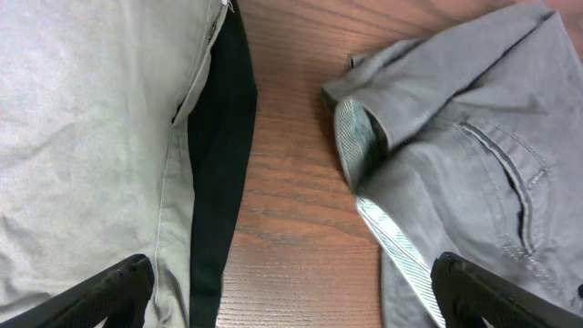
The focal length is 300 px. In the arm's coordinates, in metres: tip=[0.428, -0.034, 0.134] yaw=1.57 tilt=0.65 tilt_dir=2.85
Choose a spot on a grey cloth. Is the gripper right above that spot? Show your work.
Grey cloth: pixel (458, 113)
Where the gripper would land: (254, 236)
Gap right in the picture: about 0.148 m
Gap up in the picture: about 0.093 m
Picture right, in the arm's axes = (cos(yaw), sin(yaw)) = (cos(1.57), sin(1.57)) = (0.001, 1.000)
Picture up, in the arm's axes = (-sin(yaw), cos(yaw)) = (-1.000, 0.001)
Move = gap right * picture right + gap up * picture up = 0.148 * (0.001, 1.000) + 0.093 * (-1.000, 0.001) = (-0.093, 0.148) m
Goal = tip + move = (0.428, -0.034) + (-0.093, 0.148) = (0.335, 0.114) m
Length of the move = sqrt((-0.093)^2 + 0.148^2) = 0.175 m
Lined up (within 0.02 m)? 0.175 >= 0.02, so no
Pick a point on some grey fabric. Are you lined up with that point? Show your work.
Grey fabric: pixel (106, 59)
Where the gripper would land: (254, 236)
Gap right in the picture: about -0.108 m
Gap up in the picture: about 0.121 m
Picture right, in the arm's axes = (cos(yaw), sin(yaw)) = (cos(1.57), sin(1.57)) = (0.001, 1.000)
Picture up, in the arm's axes = (-sin(yaw), cos(yaw)) = (-1.000, 0.001)
Move = gap right * picture right + gap up * picture up = -0.108 * (0.001, 1.000) + 0.121 * (-1.000, 0.001) = (-0.121, -0.108) m
Goal = tip + move = (0.428, -0.034) + (-0.121, -0.108) = (0.307, -0.142) m
Length of the move = sqrt((-0.121)^2 + (-0.108)^2) = 0.162 m
Lined up (within 0.02 m)? 0.162 >= 0.02, so no
